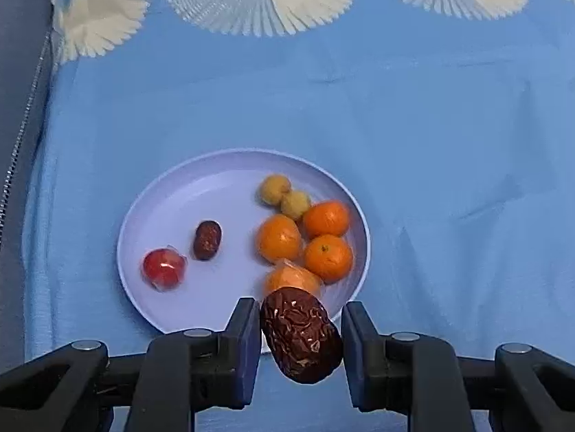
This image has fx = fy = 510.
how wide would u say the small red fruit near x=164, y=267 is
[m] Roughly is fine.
0.03 meters
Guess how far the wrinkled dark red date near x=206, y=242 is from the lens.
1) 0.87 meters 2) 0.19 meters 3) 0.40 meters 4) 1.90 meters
3) 0.40 meters
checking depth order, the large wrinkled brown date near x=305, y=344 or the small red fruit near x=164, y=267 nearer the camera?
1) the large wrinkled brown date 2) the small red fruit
1) the large wrinkled brown date
